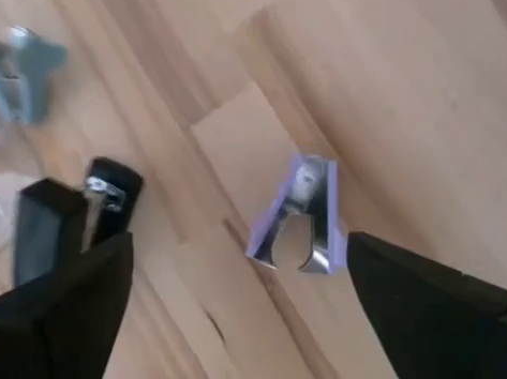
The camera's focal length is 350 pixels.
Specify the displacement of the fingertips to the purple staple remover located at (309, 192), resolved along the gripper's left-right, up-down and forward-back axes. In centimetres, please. 3.4cm right, 0.0cm up and 5.2cm forward
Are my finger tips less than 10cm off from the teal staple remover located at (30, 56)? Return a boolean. false
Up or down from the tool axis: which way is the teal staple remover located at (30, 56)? up
